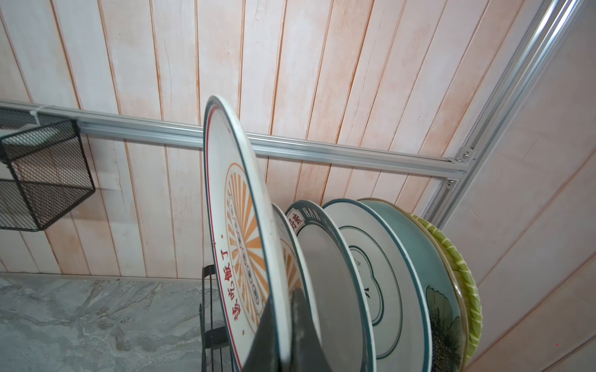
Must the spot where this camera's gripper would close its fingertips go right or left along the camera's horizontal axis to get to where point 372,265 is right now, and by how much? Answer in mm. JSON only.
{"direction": "right", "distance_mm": 98}

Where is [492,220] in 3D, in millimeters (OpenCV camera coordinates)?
(414, 70, 411)

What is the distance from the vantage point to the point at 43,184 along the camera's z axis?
37.9 centimetres

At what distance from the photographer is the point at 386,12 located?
34.5 cm

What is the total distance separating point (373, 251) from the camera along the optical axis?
224mm

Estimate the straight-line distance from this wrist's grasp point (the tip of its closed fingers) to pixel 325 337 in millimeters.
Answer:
160

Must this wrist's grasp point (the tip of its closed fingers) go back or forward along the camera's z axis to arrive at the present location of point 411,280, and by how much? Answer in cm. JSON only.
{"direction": "forward", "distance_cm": 7.3}

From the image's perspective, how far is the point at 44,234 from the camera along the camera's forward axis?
47.9 centimetres

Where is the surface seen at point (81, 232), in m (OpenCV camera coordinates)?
(-0.474, 0.110, 0.487)

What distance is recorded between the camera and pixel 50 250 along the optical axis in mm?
498

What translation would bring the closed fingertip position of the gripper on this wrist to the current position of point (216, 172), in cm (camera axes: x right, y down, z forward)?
(-5.8, -5.9, 9.0)

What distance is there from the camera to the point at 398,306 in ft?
0.638

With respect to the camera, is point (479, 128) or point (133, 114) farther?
point (479, 128)

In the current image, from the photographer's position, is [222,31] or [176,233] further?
[176,233]

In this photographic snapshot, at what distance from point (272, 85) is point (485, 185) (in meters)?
0.470

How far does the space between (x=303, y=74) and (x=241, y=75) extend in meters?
0.111

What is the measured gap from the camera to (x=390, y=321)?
0.663 ft

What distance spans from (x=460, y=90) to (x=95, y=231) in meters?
0.834

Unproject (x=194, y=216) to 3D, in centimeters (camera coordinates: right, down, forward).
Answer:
(-21.0, 7.5, 49.4)

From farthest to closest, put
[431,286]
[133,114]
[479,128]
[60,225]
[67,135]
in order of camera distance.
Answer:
[60,225] > [479,128] > [133,114] > [67,135] > [431,286]

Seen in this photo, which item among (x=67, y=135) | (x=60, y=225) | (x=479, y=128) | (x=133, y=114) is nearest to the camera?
(x=67, y=135)

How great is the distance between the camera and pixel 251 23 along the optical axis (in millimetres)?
343

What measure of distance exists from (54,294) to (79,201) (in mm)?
284

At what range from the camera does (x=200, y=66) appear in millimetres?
365

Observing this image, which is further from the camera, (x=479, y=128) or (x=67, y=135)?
(x=479, y=128)

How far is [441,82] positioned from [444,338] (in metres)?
0.403

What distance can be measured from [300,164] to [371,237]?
0.256 metres
